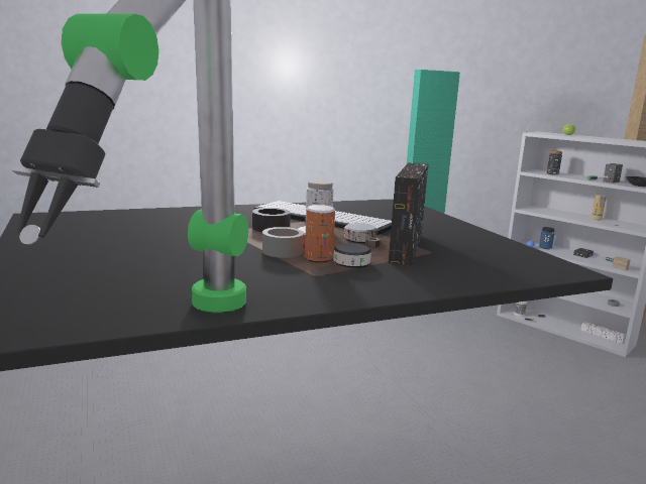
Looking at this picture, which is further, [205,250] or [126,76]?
[205,250]

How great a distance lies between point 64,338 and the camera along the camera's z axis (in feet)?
2.716

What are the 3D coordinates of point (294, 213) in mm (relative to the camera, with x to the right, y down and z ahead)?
(-87, -87, 1644)

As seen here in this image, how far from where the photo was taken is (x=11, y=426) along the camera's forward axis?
6.645 ft

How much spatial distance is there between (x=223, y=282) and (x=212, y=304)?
4.1cm

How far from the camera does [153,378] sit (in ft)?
7.850

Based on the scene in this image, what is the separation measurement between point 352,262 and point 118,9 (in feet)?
2.369

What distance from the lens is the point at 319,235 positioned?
4.003ft

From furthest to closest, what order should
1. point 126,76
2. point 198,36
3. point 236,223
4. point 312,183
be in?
point 312,183, point 236,223, point 198,36, point 126,76

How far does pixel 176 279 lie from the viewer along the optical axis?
1094 mm

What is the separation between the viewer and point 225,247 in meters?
0.914

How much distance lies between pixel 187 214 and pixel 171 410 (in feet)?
3.092

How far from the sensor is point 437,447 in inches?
79.55

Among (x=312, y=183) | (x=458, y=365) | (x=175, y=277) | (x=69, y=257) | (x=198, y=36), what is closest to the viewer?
(x=198, y=36)

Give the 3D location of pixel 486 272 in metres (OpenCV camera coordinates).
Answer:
(0.368, 0.069, 1.228)

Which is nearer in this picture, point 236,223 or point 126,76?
point 126,76

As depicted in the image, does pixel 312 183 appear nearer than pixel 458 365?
Yes

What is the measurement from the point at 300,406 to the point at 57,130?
1844 mm

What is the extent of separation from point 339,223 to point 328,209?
33.5 centimetres

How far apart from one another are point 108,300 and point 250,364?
64.87 inches

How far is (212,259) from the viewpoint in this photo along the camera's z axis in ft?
3.067

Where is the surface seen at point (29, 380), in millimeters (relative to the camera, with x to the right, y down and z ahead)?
(-1256, 594, 2331)

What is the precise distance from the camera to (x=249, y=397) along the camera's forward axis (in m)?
2.281
